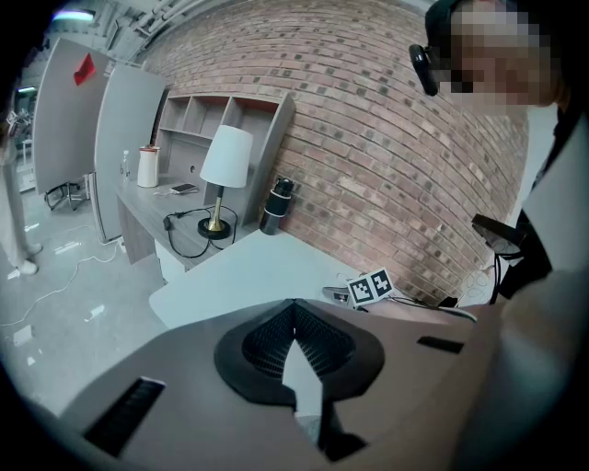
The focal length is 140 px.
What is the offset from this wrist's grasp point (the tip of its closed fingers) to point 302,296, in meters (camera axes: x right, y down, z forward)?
(0.022, 0.143, 0.292)

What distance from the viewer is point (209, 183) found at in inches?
24.28

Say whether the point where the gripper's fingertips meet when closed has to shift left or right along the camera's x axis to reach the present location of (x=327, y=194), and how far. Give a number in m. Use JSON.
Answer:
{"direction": "right", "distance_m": 0.147}

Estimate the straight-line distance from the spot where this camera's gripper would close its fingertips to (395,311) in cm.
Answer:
31.6

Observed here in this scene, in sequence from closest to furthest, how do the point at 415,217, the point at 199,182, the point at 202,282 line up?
the point at 202,282 < the point at 415,217 < the point at 199,182

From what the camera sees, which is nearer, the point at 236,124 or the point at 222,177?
the point at 222,177

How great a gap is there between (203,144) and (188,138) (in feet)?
0.557

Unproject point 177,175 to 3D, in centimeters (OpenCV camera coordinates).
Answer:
(-83.9, -41.9, 80.1)

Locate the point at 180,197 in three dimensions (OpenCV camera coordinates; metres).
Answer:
(-0.594, -0.188, 0.614)

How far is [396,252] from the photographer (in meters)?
0.582

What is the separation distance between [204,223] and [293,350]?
0.519 meters

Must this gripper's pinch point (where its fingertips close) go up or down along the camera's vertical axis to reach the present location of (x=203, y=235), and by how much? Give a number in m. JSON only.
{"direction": "up", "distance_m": 0.044}

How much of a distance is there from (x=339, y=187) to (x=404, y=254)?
1.508ft

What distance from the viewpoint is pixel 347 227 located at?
0.620m

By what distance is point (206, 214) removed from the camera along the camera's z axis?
1.929 ft

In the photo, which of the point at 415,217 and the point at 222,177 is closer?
the point at 222,177

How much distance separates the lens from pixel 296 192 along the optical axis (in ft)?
2.100

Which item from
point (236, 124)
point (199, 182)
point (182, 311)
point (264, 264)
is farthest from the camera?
point (199, 182)

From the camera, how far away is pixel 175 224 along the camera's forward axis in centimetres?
44.3

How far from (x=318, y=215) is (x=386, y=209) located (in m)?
0.306

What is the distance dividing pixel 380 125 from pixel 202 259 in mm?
835

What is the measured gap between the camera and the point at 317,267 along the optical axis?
22.14 inches

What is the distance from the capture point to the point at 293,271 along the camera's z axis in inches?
19.06

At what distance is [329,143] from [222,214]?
1.960 ft

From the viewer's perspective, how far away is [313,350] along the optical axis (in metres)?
0.083

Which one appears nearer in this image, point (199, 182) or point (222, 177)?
point (222, 177)

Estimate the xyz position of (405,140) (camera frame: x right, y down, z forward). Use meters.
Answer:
(0.472, -0.387, 0.423)
